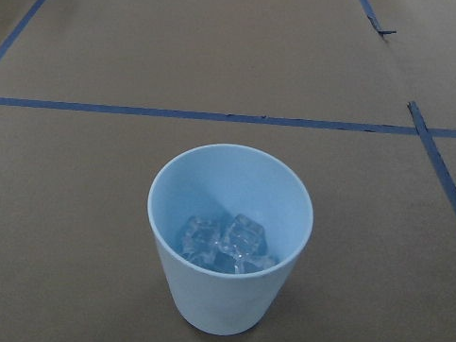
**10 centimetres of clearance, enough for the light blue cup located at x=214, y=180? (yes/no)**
Yes

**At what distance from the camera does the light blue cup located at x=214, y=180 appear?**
24.4 centimetres

